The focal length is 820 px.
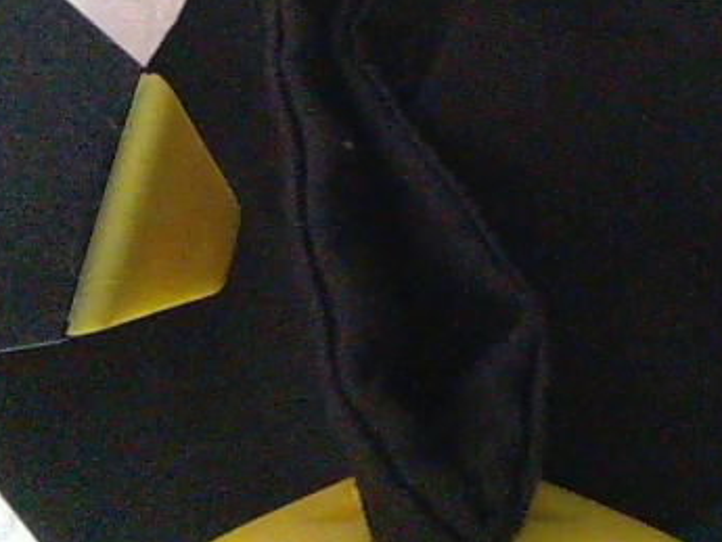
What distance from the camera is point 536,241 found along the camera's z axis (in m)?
0.136

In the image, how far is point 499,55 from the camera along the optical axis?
0.143 m

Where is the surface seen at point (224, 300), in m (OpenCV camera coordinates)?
(-0.026, 0.005, 0.165)

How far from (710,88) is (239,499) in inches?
4.34

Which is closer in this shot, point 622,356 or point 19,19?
point 19,19

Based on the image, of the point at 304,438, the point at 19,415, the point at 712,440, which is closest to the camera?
the point at 712,440

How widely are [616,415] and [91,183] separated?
0.275ft

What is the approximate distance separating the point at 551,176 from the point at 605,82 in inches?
0.72

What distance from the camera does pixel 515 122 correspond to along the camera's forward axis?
0.459 feet

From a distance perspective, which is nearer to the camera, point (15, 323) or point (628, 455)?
point (15, 323)

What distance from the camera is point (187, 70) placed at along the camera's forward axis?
179mm

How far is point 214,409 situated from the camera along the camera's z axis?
16.2cm

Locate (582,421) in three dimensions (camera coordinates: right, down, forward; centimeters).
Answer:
(3.5, 2.4, 12.9)

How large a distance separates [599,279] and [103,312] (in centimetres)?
7.5

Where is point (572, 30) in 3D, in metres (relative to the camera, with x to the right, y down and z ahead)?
(0.037, -0.042, 0.137)

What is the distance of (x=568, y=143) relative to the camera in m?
0.136

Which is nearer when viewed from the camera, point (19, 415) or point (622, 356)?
point (622, 356)

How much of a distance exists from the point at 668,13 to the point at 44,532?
0.516 feet

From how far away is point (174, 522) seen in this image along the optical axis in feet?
0.535

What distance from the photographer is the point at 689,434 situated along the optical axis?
0.403 feet

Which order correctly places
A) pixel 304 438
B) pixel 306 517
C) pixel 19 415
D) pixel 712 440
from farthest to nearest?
1. pixel 19 415
2. pixel 304 438
3. pixel 712 440
4. pixel 306 517

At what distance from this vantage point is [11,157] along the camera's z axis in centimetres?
9.9

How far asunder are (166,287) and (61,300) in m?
0.018
